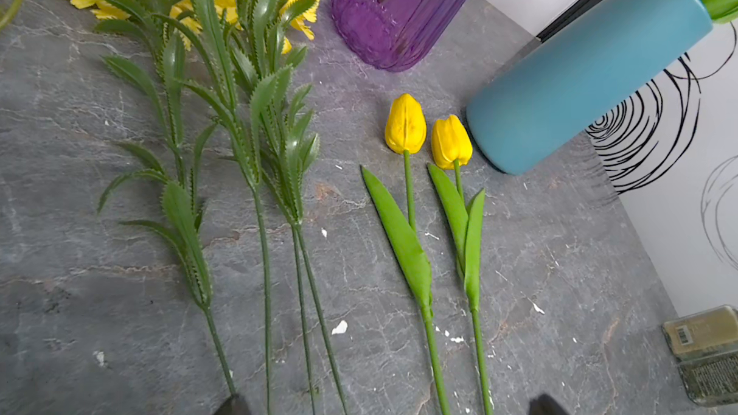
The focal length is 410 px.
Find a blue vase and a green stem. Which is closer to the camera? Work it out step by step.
Blue vase: pixel (645, 26), depth ≈ 33.9 cm
Green stem: pixel (438, 371), depth ≈ 25.4 cm
Comparison: 25.4 < 33.9
Answer: green stem
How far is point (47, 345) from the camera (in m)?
0.147
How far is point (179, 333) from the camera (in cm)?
17.7
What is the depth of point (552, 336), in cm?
37.0
